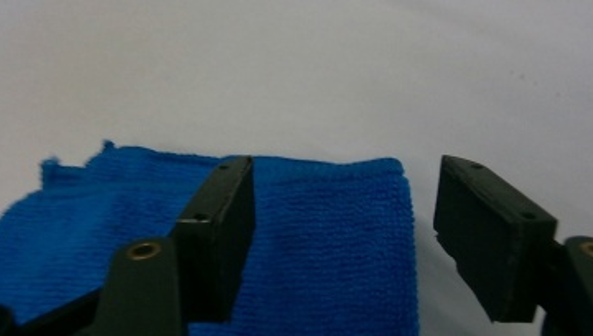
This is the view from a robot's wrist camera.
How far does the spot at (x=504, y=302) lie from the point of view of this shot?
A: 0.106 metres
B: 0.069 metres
B
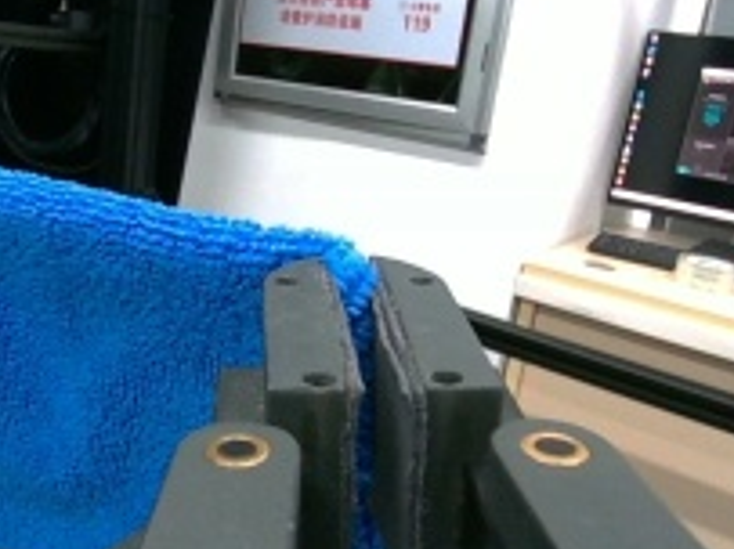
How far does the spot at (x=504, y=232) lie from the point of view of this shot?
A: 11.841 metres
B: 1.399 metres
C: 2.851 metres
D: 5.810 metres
B
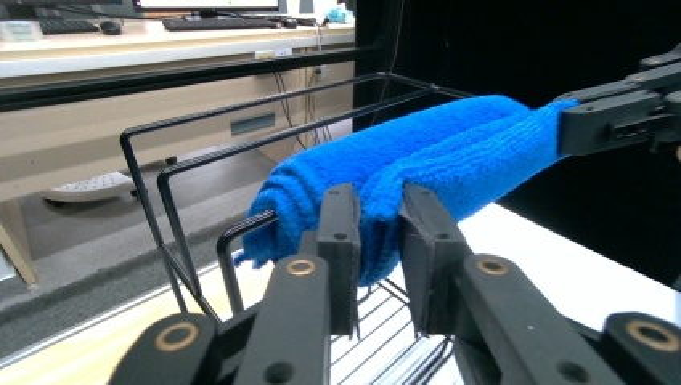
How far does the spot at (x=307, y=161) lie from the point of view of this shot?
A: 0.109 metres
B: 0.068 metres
A
